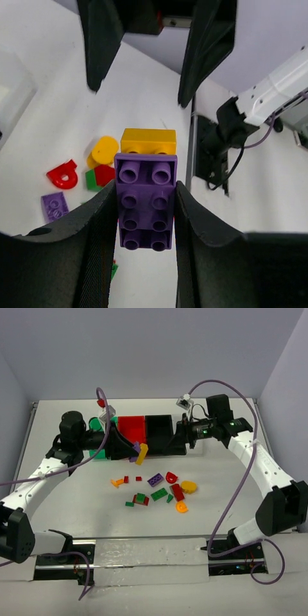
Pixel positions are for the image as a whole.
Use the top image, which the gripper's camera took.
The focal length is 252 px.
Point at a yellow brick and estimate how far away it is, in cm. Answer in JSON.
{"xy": [149, 140], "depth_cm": 14.0}
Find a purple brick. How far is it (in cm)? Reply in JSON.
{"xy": [146, 204], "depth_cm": 13.4}
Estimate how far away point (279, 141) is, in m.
0.871
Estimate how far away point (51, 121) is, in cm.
45.3
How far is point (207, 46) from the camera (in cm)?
19.0
